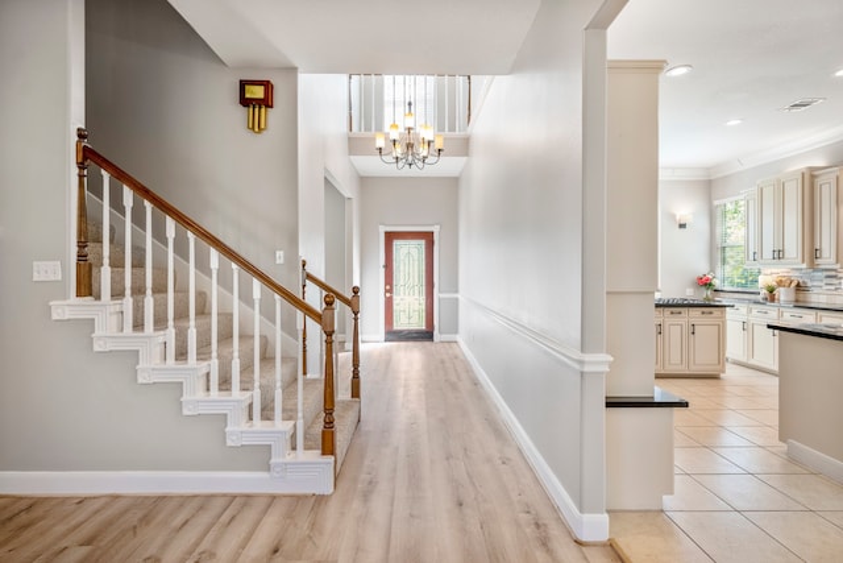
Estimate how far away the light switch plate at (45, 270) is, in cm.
269.3
